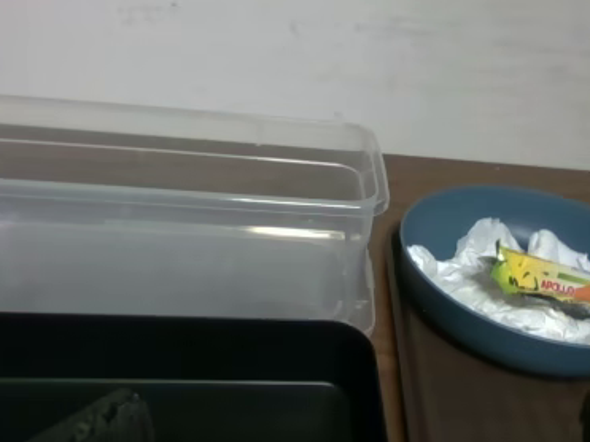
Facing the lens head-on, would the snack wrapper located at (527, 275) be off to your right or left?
Left
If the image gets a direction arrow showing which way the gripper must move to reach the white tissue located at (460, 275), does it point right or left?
Right
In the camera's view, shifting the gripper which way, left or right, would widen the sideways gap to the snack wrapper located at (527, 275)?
Left
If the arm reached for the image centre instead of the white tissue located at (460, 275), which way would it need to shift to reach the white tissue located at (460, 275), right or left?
Right
